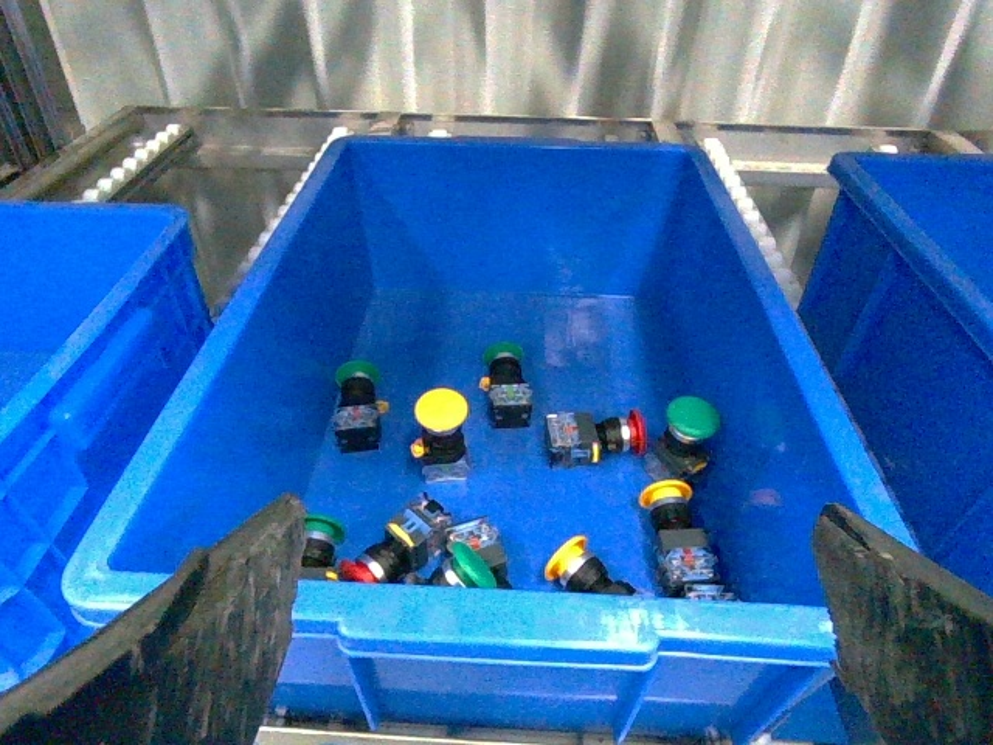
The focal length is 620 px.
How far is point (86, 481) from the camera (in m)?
0.350
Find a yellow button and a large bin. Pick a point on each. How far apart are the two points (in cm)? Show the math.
Yellow button: at (442, 407), depth ≈ 48.4 cm
Large bin: at (419, 252), depth ≈ 67.3 cm
Gap in the image plane ≈ 16.6 cm
Depth gap = 67.3 - 48.4 = 18.9 cm
Straight-line distance = √(gap in the image plane² + depth gap²) = √(16.6² + 18.9²) = 25.2 cm
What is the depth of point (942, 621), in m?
0.075
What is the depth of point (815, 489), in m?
0.308
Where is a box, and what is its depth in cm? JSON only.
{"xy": [897, 301], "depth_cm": 48.6}
